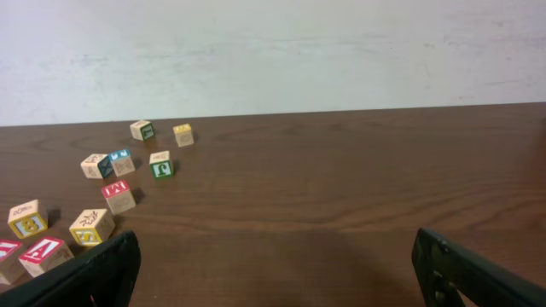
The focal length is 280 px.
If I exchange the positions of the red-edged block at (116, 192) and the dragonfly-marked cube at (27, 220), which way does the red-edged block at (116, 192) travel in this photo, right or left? Left.
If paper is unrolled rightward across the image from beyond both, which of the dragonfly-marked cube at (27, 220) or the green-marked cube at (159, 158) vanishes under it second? The green-marked cube.
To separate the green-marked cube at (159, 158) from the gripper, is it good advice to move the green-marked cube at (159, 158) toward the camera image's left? Yes.
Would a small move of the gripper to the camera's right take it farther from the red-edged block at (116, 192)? Yes.
